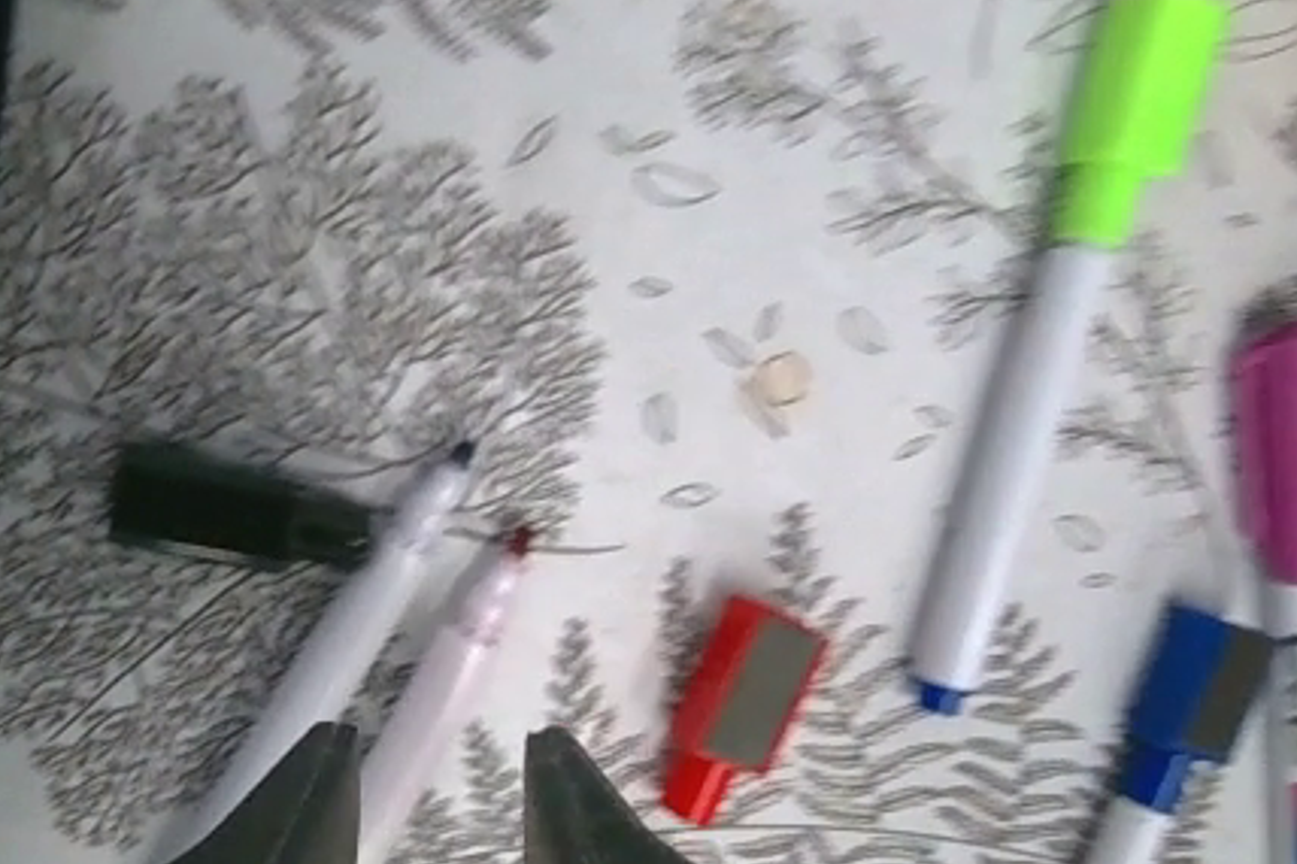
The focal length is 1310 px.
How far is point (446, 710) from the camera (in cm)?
18.6
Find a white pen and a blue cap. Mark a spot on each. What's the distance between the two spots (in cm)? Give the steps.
White pen: pixel (440, 695), depth ≈ 18.6 cm
Blue cap: pixel (1207, 653), depth ≈ 20.6 cm
Offset in the image plane ≈ 12.2 cm
Depth offset = 20.6 - 18.6 = 2.0 cm
Total distance = √(offset in the image plane² + depth offset²) = √(12.2² + 2.0²) = 12.4 cm
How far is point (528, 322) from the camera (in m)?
0.179
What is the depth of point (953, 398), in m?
0.197
